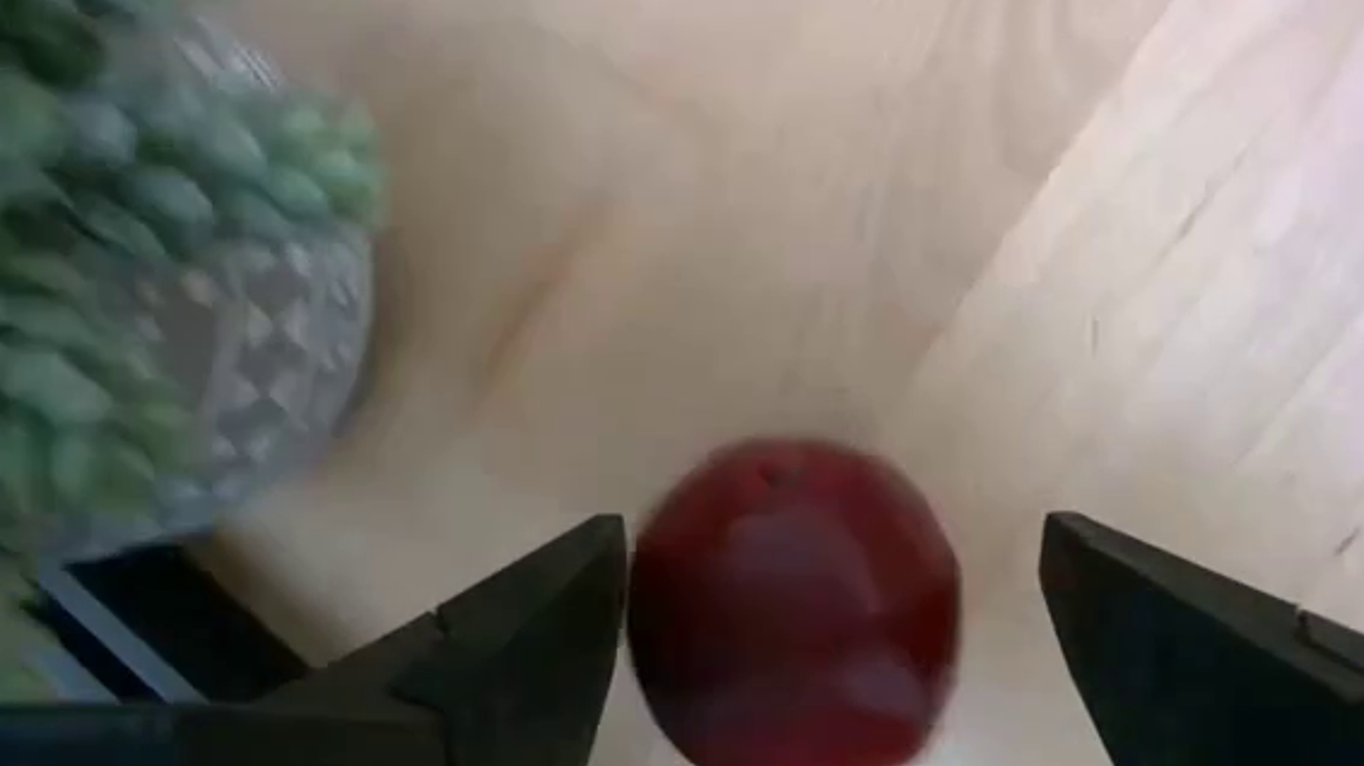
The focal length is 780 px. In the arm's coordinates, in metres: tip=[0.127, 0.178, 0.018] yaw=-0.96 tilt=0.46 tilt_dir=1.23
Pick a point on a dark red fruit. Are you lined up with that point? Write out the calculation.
Dark red fruit: pixel (796, 613)
Spot straight below the gripper: (830, 543)
Gap right in the picture ≈ -0.001 m
Gap up in the picture ≈ -0.007 m
Picture right, in the arm's axes = (cos(yaw), sin(yaw)) = (cos(-0.96), sin(-0.96)) = (0.574, -0.819)
Picture up, in the arm's axes = (-sin(yaw), cos(yaw)) = (0.819, 0.574)
Move = gap right × picture right + gap up × picture up = -0.001 × (0.574, -0.819) + (-0.007) × (0.819, 0.574) = (-0.006, -0.003) m
New position = tip + move = (0.127, 0.178) + (-0.006, -0.003) = (0.121, 0.175) m
Length of the move = √((-0.006)² + (-0.003)²) = 0.007 m
Lined up (within 0.02 m)? 0.007 < 0.02, so yes
